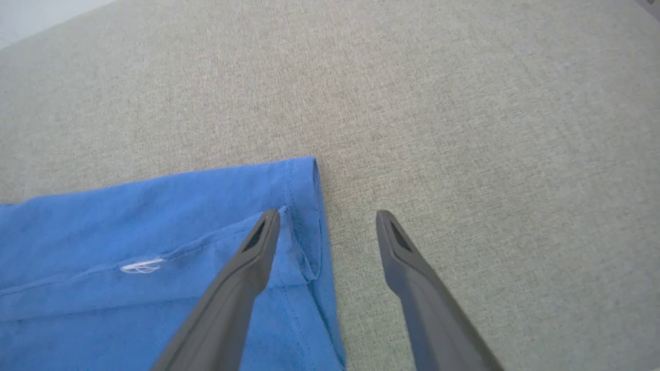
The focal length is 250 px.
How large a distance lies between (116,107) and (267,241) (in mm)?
199

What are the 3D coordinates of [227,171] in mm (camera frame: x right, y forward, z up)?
(-58, 146, 7)

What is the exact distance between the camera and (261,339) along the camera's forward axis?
0.13 meters

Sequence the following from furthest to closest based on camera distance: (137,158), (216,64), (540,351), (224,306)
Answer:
(216,64) > (137,158) > (540,351) > (224,306)

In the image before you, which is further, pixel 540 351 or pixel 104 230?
pixel 104 230

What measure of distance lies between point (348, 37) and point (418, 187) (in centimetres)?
13.0

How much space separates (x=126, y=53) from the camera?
0.23 meters

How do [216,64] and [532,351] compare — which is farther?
[216,64]

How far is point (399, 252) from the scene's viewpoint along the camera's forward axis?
3.30 inches

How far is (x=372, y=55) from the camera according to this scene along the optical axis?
18.7 centimetres

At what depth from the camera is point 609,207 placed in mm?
141

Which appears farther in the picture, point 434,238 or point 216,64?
point 216,64

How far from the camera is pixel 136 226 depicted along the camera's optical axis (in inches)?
5.71

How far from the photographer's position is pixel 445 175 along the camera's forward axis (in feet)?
0.50

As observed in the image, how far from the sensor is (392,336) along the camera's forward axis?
0.452ft

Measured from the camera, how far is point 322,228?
14.1 cm

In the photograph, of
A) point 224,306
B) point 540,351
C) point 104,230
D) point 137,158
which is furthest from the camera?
point 137,158

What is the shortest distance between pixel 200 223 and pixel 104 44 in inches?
9.42

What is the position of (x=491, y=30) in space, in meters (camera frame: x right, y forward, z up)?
(0.124, 0.188, 0.118)

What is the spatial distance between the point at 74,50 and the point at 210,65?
17.5 cm

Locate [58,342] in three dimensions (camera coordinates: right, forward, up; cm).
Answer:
(-15.7, 13.8, -9.2)

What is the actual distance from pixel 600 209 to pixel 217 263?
218mm

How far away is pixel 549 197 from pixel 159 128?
26.0 centimetres
